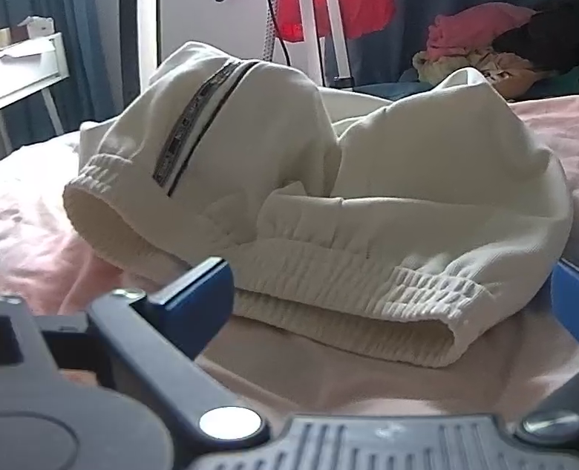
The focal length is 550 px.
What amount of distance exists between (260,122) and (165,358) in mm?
407

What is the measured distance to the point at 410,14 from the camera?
5.175ft

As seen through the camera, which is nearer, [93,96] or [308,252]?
[308,252]

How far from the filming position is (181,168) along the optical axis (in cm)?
46.3

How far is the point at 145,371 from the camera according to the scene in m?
0.077

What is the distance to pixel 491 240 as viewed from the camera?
15.29 inches

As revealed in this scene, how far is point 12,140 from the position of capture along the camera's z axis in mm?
2010

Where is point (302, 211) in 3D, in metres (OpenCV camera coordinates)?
(0.010, -0.018, 0.430)

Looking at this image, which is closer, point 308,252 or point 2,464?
point 2,464

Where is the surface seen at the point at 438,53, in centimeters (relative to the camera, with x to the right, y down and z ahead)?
(40.5, -49.8, 142.1)

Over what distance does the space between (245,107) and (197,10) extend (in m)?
1.543

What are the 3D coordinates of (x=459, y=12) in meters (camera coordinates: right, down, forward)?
(0.484, -0.644, 1.454)

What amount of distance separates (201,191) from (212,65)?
0.119 metres

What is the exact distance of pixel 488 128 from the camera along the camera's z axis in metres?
0.432

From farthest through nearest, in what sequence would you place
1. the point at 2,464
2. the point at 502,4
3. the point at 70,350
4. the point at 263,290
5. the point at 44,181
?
the point at 502,4 > the point at 44,181 > the point at 263,290 > the point at 70,350 > the point at 2,464

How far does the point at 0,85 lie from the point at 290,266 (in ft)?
4.945

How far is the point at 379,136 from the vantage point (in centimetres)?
46.5

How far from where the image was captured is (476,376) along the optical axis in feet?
1.038

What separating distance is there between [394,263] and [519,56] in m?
1.129

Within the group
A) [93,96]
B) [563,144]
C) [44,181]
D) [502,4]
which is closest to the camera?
[563,144]

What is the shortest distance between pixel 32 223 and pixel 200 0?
1.496 metres

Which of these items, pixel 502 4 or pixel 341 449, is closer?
pixel 341 449

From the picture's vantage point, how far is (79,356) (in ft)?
0.300
